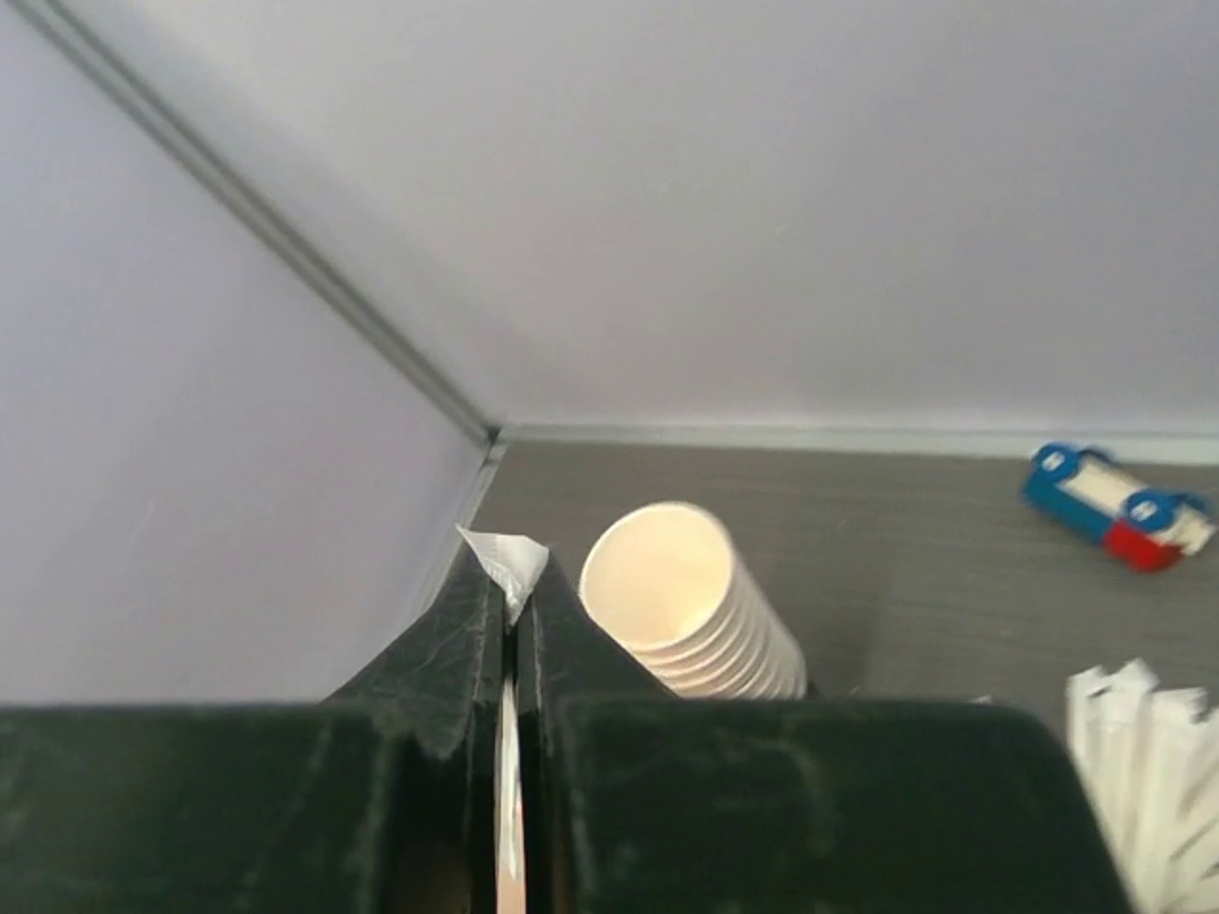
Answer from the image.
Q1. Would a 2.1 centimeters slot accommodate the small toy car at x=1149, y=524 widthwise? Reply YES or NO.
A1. NO

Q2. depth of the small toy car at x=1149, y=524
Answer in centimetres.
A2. 51.3 centimeters

